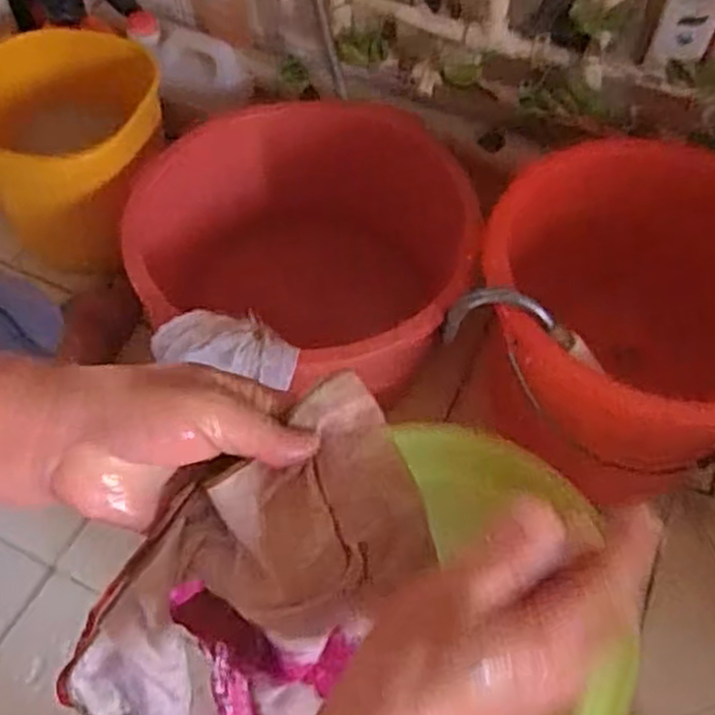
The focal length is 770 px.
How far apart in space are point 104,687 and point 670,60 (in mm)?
710

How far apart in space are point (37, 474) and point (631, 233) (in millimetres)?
650

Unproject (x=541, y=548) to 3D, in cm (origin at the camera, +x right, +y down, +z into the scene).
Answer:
(6.8, 7.1, 28.9)

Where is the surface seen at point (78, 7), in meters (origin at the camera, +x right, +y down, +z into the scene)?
(-0.352, -0.443, 0.962)

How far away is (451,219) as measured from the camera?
907 mm

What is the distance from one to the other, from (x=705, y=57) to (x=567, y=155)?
0.15m

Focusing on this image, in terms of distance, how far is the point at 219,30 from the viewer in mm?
990

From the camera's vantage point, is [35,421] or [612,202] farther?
[612,202]

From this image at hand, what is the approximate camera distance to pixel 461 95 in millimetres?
865

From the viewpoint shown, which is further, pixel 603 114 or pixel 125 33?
pixel 125 33

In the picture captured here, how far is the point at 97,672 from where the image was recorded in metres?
0.41

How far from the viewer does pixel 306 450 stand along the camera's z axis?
33.0cm

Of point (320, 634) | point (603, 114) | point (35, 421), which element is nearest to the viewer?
point (35, 421)

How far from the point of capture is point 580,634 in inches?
11.42

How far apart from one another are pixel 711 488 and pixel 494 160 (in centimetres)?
44.4

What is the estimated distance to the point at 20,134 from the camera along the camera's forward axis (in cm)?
97.9

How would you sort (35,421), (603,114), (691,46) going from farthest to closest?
(603,114) → (691,46) → (35,421)

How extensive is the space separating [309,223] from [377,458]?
623mm

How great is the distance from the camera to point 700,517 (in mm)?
814

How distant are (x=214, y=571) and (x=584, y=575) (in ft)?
0.50

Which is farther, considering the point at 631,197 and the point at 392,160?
the point at 392,160

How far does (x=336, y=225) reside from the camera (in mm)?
919

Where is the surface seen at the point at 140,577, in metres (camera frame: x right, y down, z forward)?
(-0.093, 0.095, 0.340)
